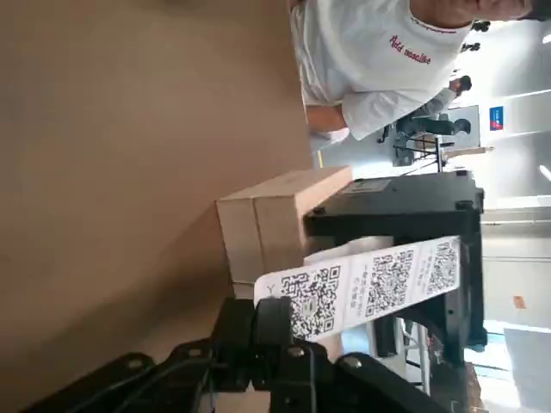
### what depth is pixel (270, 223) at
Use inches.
13

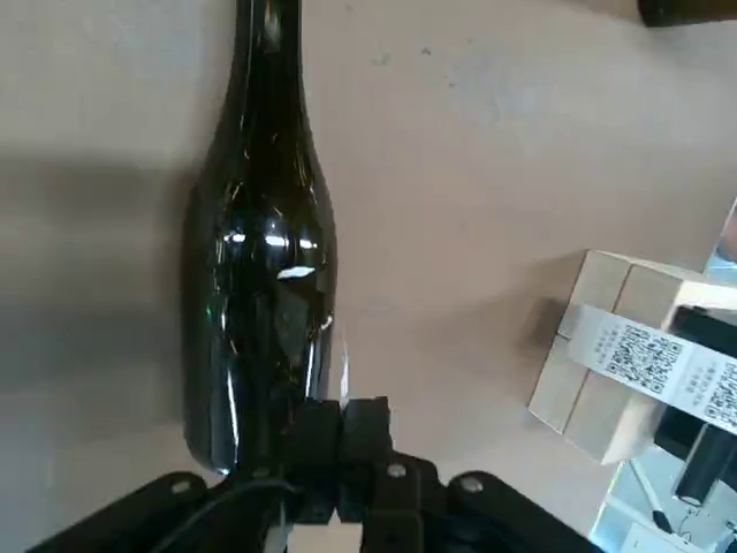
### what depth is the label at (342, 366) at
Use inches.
14

